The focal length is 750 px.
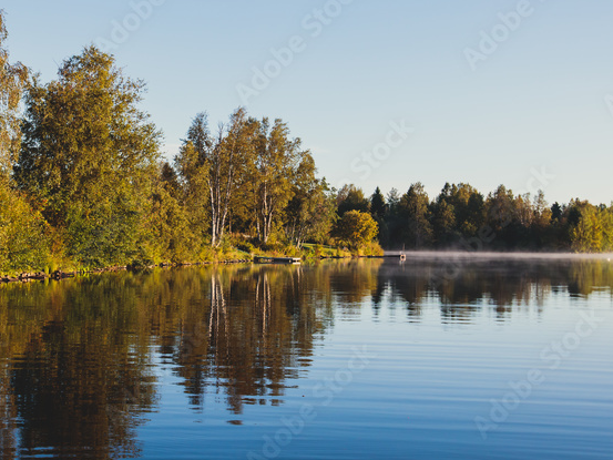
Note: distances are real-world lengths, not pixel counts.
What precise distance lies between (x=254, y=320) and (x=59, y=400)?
13.8m

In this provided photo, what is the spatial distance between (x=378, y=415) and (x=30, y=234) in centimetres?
3775

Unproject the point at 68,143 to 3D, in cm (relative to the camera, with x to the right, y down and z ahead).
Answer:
(-1767, -641, 5366)

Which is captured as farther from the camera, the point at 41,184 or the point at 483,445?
the point at 41,184

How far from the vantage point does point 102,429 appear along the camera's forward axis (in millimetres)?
10549

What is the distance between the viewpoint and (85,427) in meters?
10.6

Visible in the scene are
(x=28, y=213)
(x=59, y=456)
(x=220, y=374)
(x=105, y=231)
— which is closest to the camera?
(x=59, y=456)

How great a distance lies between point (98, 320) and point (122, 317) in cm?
143

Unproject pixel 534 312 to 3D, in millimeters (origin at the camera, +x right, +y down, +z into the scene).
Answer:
(8919, 3227, 30718)

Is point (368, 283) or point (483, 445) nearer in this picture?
point (483, 445)

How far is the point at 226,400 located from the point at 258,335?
8964 millimetres

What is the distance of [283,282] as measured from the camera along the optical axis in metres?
49.6

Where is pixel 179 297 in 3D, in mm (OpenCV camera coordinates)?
(-5890, 3114, 33960)

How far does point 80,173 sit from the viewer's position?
53.8m

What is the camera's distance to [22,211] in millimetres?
44736

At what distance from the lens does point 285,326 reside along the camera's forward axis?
80.1 feet

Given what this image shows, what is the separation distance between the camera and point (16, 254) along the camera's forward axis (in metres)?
44.6

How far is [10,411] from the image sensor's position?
11.1m

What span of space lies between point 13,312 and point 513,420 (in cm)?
1874

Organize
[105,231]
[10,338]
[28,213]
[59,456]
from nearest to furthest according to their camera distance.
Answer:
[59,456] → [10,338] → [28,213] → [105,231]

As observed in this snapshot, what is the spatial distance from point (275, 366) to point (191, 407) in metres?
4.72

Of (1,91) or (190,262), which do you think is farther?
(190,262)

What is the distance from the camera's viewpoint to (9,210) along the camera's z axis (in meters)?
42.4
